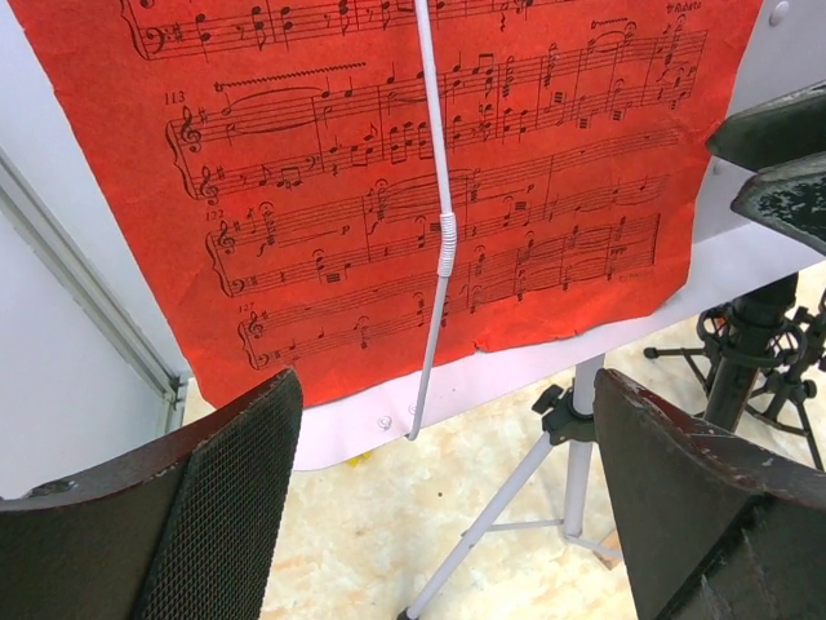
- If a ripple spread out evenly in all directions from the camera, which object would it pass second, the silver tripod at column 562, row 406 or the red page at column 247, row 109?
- The silver tripod.
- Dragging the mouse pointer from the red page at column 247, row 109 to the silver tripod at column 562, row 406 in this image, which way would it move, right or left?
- Right.
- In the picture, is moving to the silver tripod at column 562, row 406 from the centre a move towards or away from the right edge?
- Towards.
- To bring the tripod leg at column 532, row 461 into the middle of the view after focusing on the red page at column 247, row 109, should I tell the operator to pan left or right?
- Right.
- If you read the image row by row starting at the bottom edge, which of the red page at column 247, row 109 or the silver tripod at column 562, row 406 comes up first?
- The silver tripod.
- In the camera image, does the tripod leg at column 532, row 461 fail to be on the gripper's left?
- Yes.
